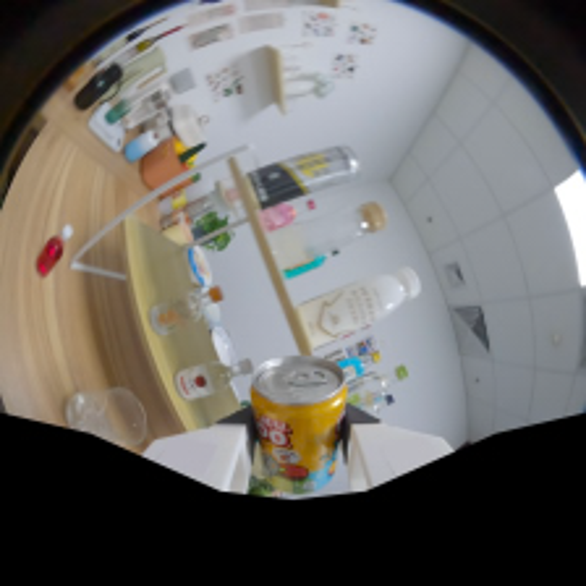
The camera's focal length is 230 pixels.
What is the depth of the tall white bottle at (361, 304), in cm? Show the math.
True size ≈ 4.8 cm
Edges: (352, 282), (369, 323)
Apparent size = √((369 − 352)² + (323 − 282)²) = 44 px
Distance from the camera = focal length × true size ÷ apparent size = 230 × 4.8 ÷ 44 = 25.1 cm
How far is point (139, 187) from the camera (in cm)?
55.4
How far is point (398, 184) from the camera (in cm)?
203.5
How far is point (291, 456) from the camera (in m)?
0.093
